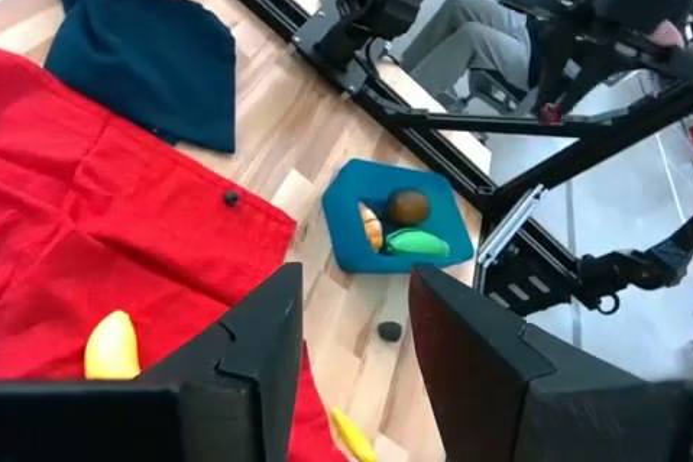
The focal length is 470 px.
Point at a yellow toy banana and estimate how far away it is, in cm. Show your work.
Location: (110, 352)
Edge pixels: (87, 344), (136, 344)
Apparent size = 136 - 87 = 49 px
Real size ≈ 3.5 cm
Depth = focal length * real size / apparent size = 470 * 3.5 / 49 = 33.6 cm
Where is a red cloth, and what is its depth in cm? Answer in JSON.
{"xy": [39, 220], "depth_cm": 37.5}
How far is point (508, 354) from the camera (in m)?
0.07
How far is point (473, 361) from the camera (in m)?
0.07
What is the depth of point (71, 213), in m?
0.40
